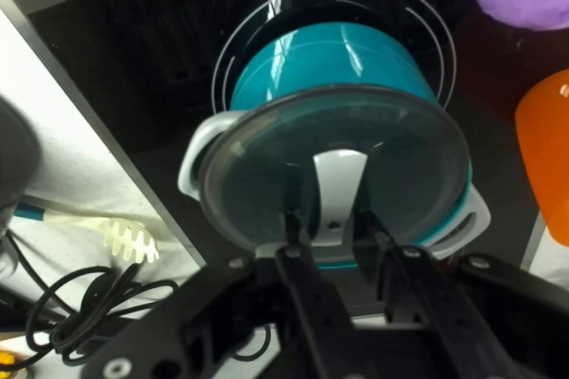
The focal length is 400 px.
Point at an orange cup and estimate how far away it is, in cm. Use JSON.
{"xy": [563, 152], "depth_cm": 20.1}
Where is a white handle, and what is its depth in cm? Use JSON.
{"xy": [339, 176], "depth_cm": 14.4}
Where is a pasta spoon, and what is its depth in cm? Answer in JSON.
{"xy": [127, 238], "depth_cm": 32.9}
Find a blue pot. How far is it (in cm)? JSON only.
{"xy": [333, 59], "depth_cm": 16.1}
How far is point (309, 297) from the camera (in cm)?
9.7
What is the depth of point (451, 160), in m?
0.150
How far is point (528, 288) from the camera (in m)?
0.106
